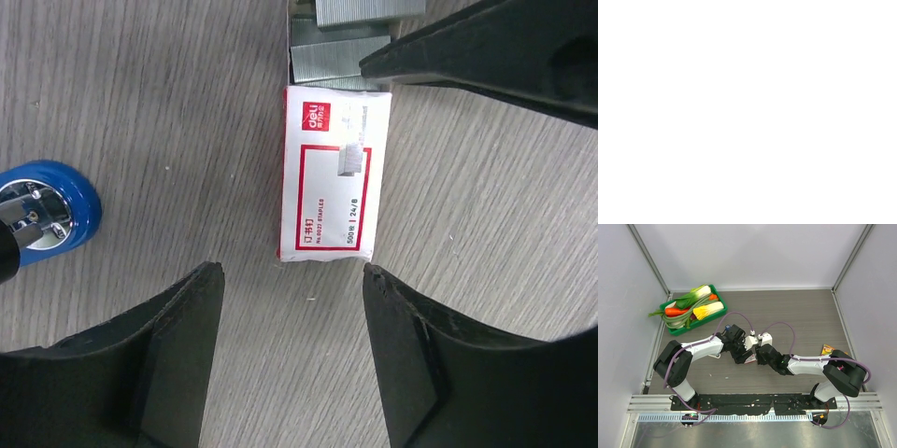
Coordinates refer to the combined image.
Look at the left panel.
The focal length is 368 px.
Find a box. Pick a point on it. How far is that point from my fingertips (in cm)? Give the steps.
Where the fingertips would meet: at (291, 271), depth ≈ 14.9 cm
Box: at (332, 178), depth ≈ 14.0 cm
Forward = object depth − fingertip depth = 14.0 − 14.9 = -0.9 cm
Right of the fingertips ≈ 1.6 cm
Down from the fingertips ≈ -3.6 cm
Total distance = √(forward² + right² + down²) = √((-0.9)² + 1.6² + (-3.6)²) = 4.0 cm
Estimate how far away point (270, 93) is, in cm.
14.0
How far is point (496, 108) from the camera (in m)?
0.148
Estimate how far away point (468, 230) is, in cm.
16.5
